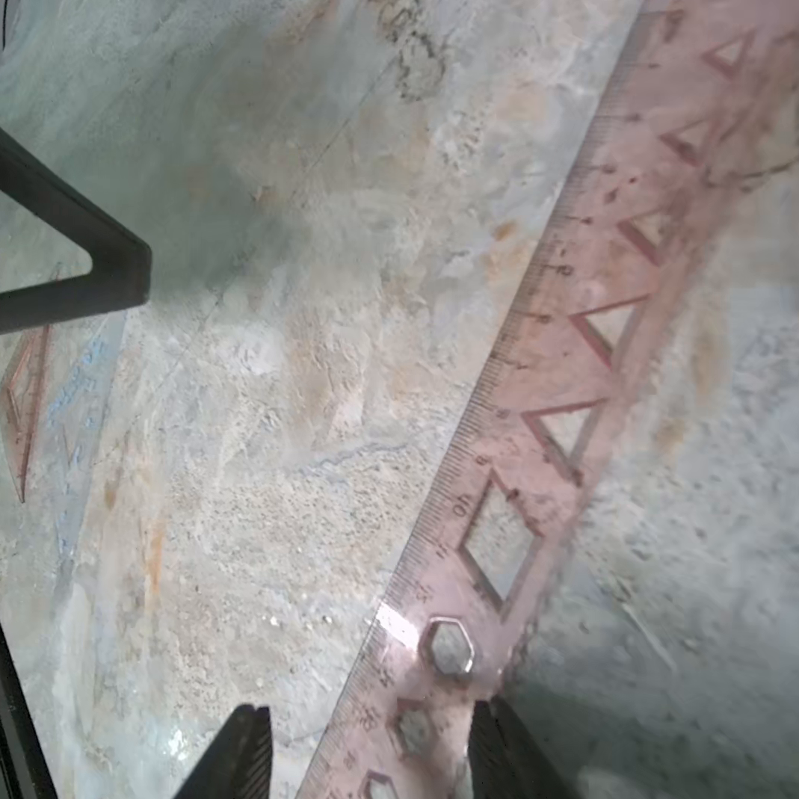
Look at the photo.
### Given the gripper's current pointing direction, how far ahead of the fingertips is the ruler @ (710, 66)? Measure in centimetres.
4.7 centimetres.

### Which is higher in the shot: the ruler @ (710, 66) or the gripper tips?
The ruler @ (710, 66).

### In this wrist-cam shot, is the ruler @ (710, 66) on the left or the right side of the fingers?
Right.

